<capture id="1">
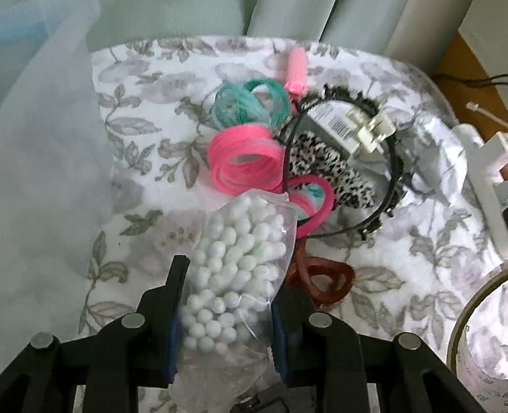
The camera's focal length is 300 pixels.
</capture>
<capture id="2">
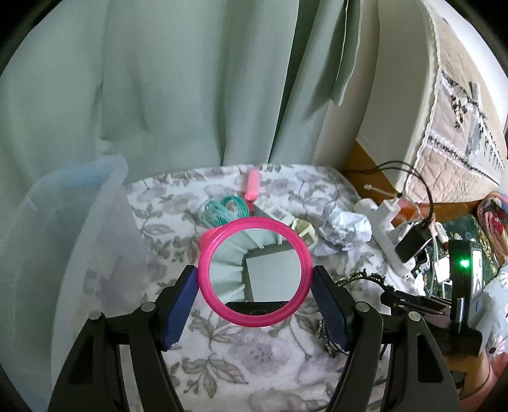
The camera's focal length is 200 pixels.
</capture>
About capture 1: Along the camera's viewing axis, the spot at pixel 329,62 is 38.9 centimeters out.
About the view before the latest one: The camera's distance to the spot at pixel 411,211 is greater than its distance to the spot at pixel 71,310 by 9.4 centimeters.
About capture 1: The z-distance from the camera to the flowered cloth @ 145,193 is 25.6 centimeters.
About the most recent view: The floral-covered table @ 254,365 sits 18.7 centimeters from the camera.
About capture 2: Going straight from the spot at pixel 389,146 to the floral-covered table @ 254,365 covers 44.5 centimeters.
